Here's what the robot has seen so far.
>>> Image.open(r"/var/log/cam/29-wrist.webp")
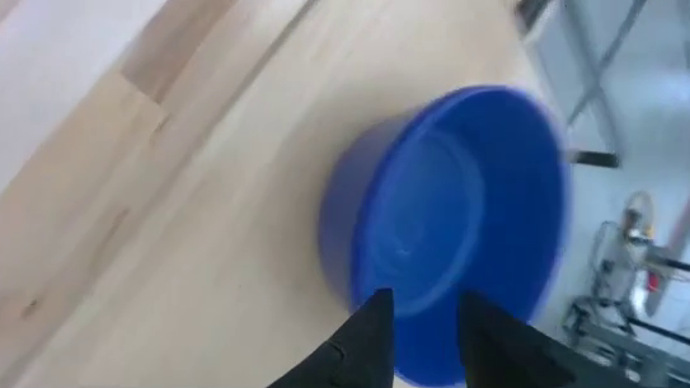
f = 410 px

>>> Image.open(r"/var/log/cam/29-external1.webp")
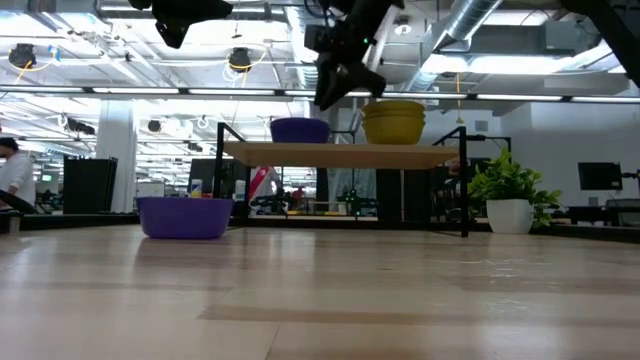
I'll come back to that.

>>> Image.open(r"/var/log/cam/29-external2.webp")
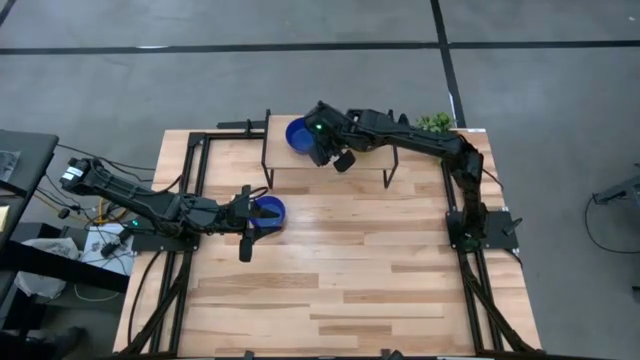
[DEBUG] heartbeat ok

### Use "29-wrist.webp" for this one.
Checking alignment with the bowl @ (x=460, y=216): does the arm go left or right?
right

